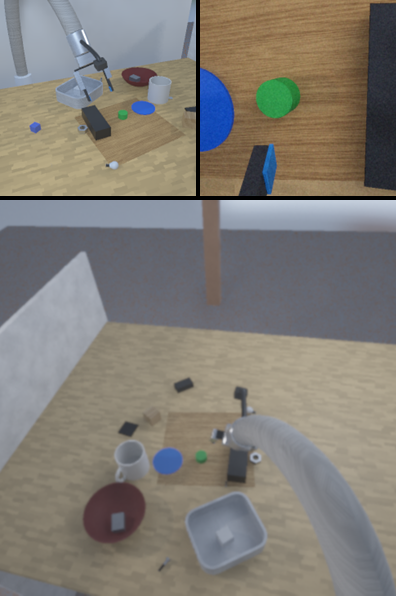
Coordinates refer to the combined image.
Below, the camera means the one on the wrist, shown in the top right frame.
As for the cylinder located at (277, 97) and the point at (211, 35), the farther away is the point at (211, 35).
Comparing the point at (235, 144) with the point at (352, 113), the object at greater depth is the point at (235, 144).
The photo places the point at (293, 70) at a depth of 10.6 in.
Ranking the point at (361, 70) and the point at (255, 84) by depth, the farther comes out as the point at (255, 84).
